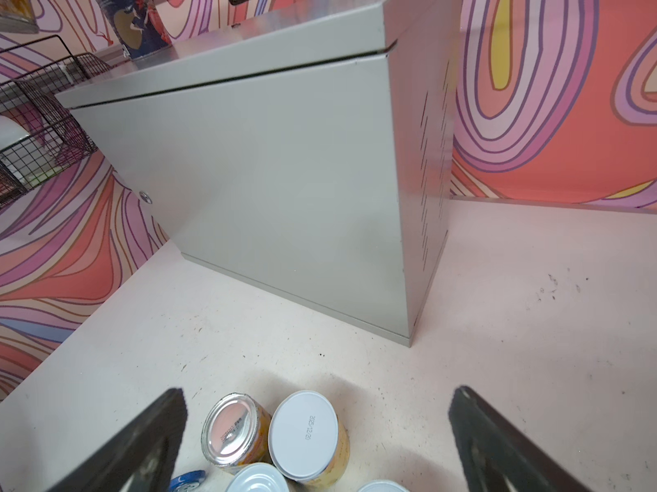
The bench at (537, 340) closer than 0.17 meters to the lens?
no

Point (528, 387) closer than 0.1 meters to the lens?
no

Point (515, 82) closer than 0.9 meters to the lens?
yes

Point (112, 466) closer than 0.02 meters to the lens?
no

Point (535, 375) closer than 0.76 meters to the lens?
yes

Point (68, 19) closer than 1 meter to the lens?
yes

